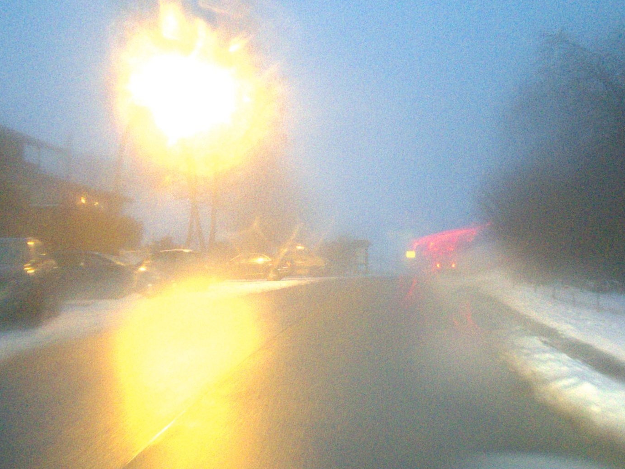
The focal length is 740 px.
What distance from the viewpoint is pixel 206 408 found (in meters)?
6.99

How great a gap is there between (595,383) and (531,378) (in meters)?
1.69

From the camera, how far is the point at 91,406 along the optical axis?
714cm

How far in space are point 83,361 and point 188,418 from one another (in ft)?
12.3

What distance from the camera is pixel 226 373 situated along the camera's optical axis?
9.01 metres

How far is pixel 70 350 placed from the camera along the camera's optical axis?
1085 cm

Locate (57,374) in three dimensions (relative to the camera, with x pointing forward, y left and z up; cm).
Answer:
(881, 299, -157)

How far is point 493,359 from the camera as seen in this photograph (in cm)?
995

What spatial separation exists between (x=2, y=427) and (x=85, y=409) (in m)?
0.83

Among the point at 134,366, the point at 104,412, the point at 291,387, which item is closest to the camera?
the point at 104,412

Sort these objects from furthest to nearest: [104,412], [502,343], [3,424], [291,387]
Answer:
1. [502,343]
2. [291,387]
3. [104,412]
4. [3,424]

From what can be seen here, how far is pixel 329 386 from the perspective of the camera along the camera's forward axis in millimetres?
8166

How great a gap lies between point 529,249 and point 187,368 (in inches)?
963

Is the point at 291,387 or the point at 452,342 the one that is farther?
the point at 452,342

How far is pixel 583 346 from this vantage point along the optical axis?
10783 millimetres

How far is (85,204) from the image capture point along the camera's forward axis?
37.8 m

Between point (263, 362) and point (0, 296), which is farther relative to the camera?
point (0, 296)

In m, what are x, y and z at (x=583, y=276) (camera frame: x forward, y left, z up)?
(32.71, -12.30, -1.82)

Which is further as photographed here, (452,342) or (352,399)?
(452,342)

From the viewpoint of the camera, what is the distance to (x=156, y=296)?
20082mm

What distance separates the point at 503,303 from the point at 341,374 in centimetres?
1163

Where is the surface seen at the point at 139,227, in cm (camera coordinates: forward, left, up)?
(4636, 1070, 40)

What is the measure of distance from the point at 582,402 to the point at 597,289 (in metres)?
26.2
